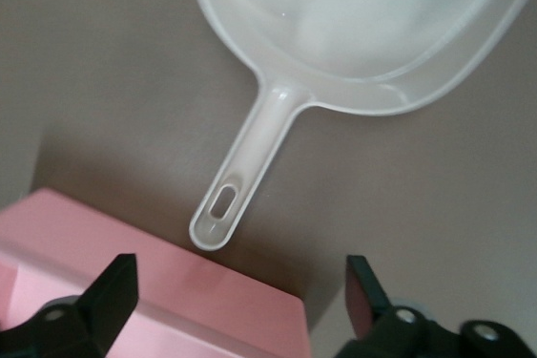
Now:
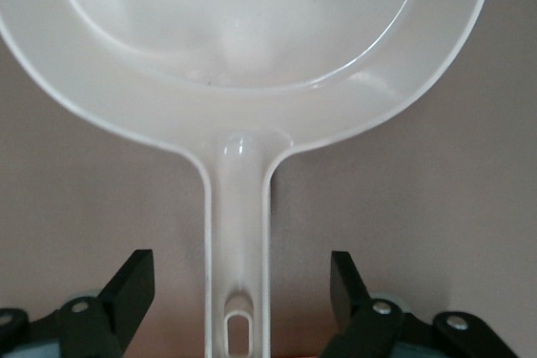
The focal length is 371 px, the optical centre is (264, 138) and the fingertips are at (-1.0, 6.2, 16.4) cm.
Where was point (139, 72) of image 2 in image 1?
[240, 15]
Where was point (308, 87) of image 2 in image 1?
[336, 79]
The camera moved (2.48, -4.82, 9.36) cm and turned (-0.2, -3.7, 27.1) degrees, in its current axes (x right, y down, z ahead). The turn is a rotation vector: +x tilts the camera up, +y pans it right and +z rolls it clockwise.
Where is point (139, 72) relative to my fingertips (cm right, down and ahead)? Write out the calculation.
Match in image 1: (240, 15)
Lens distortion: small
With the camera's turn undone = (240, 15) rotated by (0.2, 3.7, -27.1) degrees = (210, 33)
Disparity in x = 210 - 139 = 71 px
Pixels from centre = 210 - 264 = -54 px
Depth = (focal length * move right - pixels from centre * move ahead) / disparity = (371 * 2.48 - (-54) * 9.36) / 71 = (920.08 - (-505.44)) / 71 = 1425.52 / 71 = 20.1 cm
Right of the camera = (x - centre x) * depth / focal length = (139 - 264) * 20.1 / 371 = -6.8 cm
Down from the camera = (y - centre y) * depth / focal length = (72 - 138) * 20.1 / 371 = -3.6 cm
From the fingertips = (right, down, depth) - fingertips = (-6.8, -3.6, 20.1) - (-1.0, 6.2, 16.4) = (-5.8, -9.8, 3.7) cm
Would closing now pinch that exact spot? no
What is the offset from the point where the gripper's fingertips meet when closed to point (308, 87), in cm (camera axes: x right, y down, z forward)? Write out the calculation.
Match in image 1: (336, 79)
Lens distortion: small
With the camera's turn undone = (336, 79) rotated by (0.2, 3.7, -27.1) degrees = (325, 45)
Disparity in y = 45 - 87 = -42 px
Pixels from centre = 45 - 138 = -93 px
Depth = (focal length * move down - pixels from centre * move ahead) / disparity = (371 * (-4.82) - (-93) * 9.36) / (-42) = (-1788.22 - (-870.48)) / (-42) = -917.74 / (-42) = 21.9 cm
Right of the camera = (x - centre x) * depth / focal length = (308 - 264) * 21.9 / 371 = 2.6 cm
Down from the camera = (y - centre y) * depth / focal length = (87 - 138) * 21.9 / 371 = -3.0 cm
From the fingertips = (right, down, depth) - fingertips = (2.6, -3.0, 21.9) - (-1.0, 6.2, 16.4) = (3.6, -9.2, 5.5) cm
Would closing now pinch that exact spot? no
